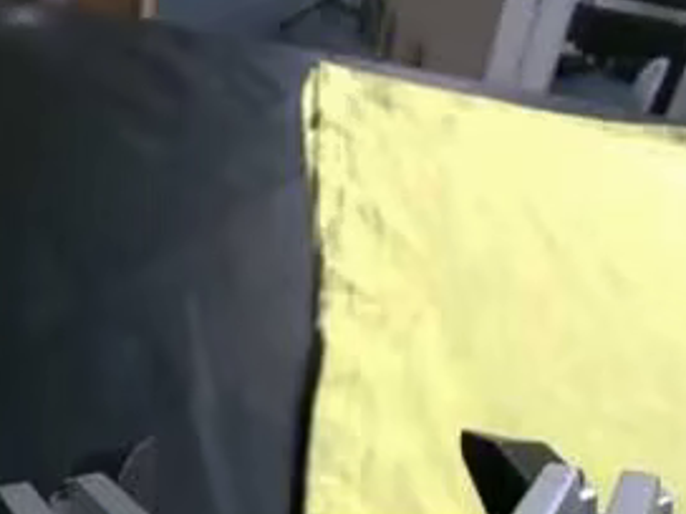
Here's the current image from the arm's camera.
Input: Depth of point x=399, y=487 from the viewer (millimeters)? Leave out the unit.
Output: 290
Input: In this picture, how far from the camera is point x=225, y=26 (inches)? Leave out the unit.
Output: 129.6
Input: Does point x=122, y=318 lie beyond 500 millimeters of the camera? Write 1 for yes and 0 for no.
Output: 0
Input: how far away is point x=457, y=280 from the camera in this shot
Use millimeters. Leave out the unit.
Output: 414
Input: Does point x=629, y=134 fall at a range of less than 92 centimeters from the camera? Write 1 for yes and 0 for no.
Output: 1
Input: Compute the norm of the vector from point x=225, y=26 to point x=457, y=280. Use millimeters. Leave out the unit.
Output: 3072
